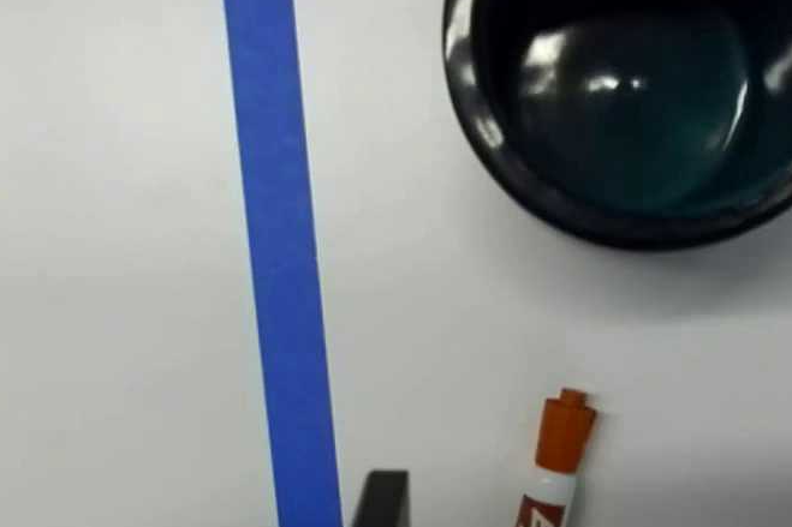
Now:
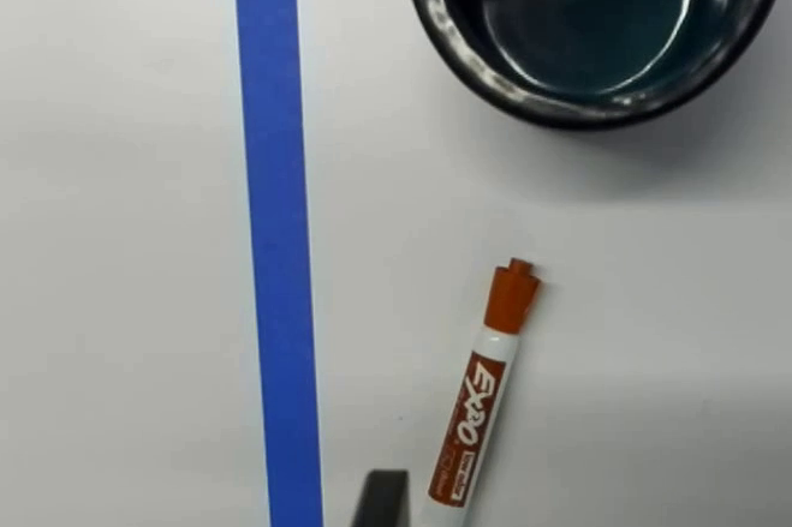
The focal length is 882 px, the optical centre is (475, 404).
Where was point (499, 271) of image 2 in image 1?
[550, 404]
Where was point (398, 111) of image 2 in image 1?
[425, 235]
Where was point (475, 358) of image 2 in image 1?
[528, 503]
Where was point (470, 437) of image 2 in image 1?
out of view
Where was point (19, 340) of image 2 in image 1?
[3, 517]
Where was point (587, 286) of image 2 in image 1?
[649, 413]
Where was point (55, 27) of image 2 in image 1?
[37, 169]
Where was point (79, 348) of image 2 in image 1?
[72, 522]
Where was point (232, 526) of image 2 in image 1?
out of view
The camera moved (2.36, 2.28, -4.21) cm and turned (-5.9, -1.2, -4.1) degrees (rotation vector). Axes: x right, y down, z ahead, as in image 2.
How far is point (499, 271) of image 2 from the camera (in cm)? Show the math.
In image 1: (550, 404)
Lens distortion: small
With the camera's turn undone = (550, 404) rotated by (5.9, 1.2, 4.1) degrees = (572, 319)
Parallax in x = 572 − 499 = 73 px
Pixels from centre = 572 − 475 = 97 px
Depth = (focal length × move right − pixels from centre × move ahead) ÷ parallax = (882 × 2.36 − 97 × (-4.21)) ÷ 73 = (2081.52 − (-408.37)) ÷ 73 = 2489.89 ÷ 73 = 34.1 cm
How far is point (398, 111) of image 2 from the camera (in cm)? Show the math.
In image 1: (425, 235)
Lens distortion: small
With the camera's turn undone = (425, 235) rotated by (5.9, 1.2, 4.1) degrees = (458, 136)
Parallax in x = 458 − 398 = 60 px
Pixels from centre = 458 − 475 = -17 px
Depth = (focal length × move right − pixels from centre × move ahead) ÷ parallax = (882 × 2.36 − (-17) × (-4.21)) ÷ 60 = (2081.52 − 71.57) ÷ 60 = 2009.95 ÷ 60 = 33.5 cm
